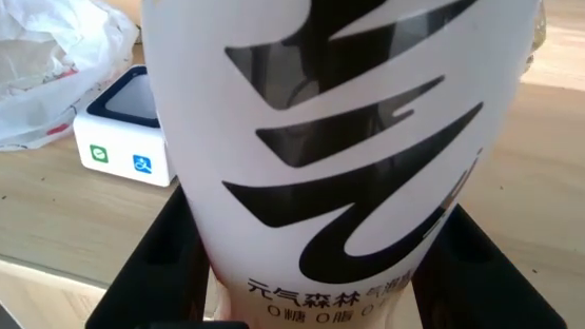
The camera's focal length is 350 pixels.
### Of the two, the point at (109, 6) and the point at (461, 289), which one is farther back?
the point at (109, 6)

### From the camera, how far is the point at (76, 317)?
29.0 cm

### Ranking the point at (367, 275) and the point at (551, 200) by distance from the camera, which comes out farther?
the point at (551, 200)

